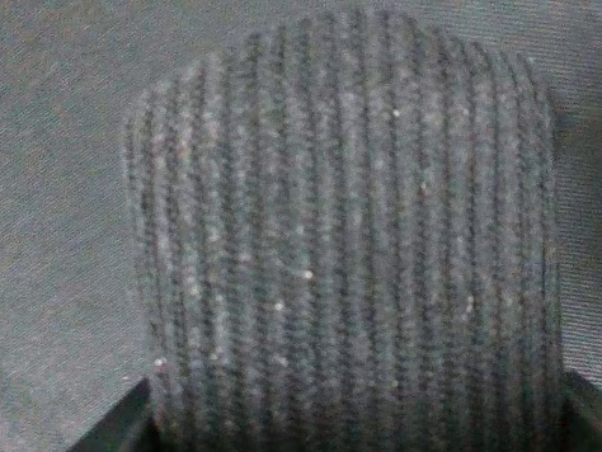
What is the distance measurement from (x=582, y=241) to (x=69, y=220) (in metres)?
0.214

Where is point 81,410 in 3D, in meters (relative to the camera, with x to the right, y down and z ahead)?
(-0.096, 0.081, 0.344)

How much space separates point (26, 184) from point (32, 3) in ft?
0.246

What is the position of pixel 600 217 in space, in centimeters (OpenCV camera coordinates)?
(12.0, -0.3, 30.9)

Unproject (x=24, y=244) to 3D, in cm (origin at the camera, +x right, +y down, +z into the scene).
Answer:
(-11.8, 0.8, 33.8)

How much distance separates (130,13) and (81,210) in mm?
84

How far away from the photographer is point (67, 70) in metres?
0.326

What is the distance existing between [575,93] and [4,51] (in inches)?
9.19

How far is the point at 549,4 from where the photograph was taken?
0.989 ft

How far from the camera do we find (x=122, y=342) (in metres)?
0.339

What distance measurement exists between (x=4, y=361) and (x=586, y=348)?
0.816ft

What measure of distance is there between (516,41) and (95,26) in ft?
0.559

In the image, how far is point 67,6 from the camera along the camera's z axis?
0.323 metres

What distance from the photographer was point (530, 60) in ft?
0.999

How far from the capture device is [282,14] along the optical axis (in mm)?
315

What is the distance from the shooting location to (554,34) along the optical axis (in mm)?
302

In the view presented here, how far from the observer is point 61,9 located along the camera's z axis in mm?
324

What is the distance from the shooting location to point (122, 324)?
13.30 inches
